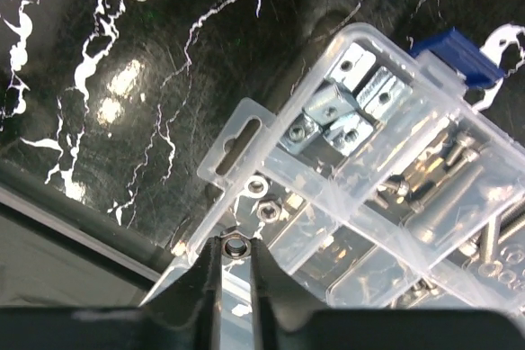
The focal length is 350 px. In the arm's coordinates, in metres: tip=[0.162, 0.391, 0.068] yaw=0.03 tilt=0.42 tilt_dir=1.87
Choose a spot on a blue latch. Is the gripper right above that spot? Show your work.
Blue latch: at (449, 46)
Going straight down, the gripper lands at: (249, 191)
Gap right in the picture ≈ 0.073 m
Gap up in the picture ≈ 0.077 m
Picture right, in the arm's axes = (cos(yaw), sin(yaw)) = (cos(0.03), sin(0.03)) = (1.000, 0.030)
Picture up, in the arm's axes = (-sin(yaw), cos(yaw)) = (-0.030, 1.000)
Move = gap right × picture right + gap up × picture up = 0.073 × (1.000, 0.030) + 0.077 × (-0.030, 1.000) = (0.071, 0.079) m
Goal = tip + move = (0.162, 0.391) + (0.071, 0.079) = (0.233, 0.470) m
Distance to move = √(0.071² + 0.079²) = 0.106 m
Lined up (within 0.02 m)? 0.106 ≥ 0.02, so no
